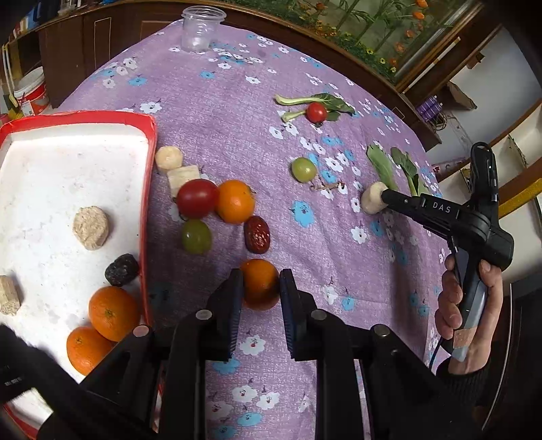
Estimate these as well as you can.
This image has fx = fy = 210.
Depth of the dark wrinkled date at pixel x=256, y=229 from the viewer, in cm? It's 16.9 centimeters away.
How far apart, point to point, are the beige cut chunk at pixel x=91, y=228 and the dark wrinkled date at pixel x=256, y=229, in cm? It comes to 12.9 centimeters.
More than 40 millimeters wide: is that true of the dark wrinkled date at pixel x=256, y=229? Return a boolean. false
